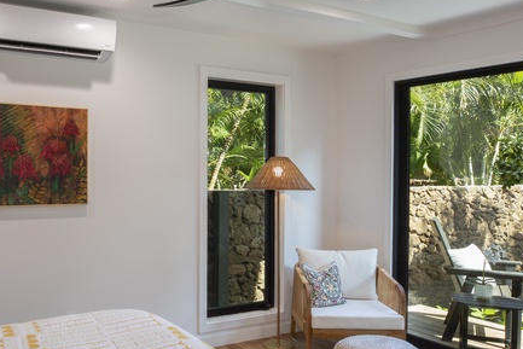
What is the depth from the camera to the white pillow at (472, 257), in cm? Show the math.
Opposite edges: (449, 249), (490, 269)
Actual span across the line of sight ≈ 35.6 cm
Span in pixels = √((490 - 449)² + (269 - 249)²) = 46 px
Focal length ≈ 530 px
Distance from the camera = focal length · actual span / span in pixels = 530 · 35.6 / 46 = 410.2 cm
